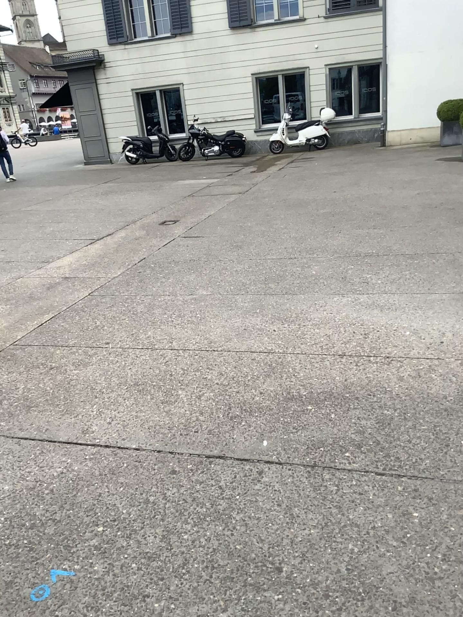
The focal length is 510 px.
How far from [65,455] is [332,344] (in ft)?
5.89

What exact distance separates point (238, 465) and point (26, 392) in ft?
5.41

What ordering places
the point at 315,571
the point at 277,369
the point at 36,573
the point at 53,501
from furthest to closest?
1. the point at 277,369
2. the point at 53,501
3. the point at 36,573
4. the point at 315,571

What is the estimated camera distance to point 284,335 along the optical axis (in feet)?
12.0

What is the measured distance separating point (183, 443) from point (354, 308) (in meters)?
1.93

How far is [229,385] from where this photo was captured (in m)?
3.06

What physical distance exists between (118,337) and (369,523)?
98.4 inches

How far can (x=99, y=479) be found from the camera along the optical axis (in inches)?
95.1

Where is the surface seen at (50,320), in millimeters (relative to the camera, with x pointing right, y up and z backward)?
(-1564, -164, -4465)

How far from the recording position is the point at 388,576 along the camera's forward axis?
1.75 m

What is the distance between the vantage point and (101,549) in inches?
79.7

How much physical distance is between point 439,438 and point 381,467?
34 centimetres

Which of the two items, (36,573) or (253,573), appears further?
(36,573)

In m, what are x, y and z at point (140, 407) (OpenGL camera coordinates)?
(-0.52, -0.61, -2.97)

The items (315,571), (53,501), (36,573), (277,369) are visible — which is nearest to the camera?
(315,571)

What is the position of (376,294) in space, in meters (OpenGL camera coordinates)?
(1.19, 0.06, -4.18)

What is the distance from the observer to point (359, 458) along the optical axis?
233cm

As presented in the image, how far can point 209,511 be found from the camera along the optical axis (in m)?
2.14

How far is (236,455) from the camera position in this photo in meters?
2.45

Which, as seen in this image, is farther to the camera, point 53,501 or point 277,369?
point 277,369

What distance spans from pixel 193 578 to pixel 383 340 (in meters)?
2.07

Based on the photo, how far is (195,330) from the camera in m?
3.91
